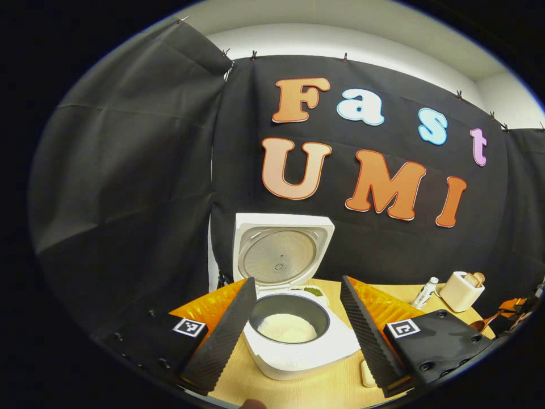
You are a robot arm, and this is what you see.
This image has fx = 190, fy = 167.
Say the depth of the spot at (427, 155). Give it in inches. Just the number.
22.6

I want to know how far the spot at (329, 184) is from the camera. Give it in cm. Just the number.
74.7

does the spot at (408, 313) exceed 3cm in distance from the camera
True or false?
true

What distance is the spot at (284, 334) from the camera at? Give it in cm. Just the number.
37.0

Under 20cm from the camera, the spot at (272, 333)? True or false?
false

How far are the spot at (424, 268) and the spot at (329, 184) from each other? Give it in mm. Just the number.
733

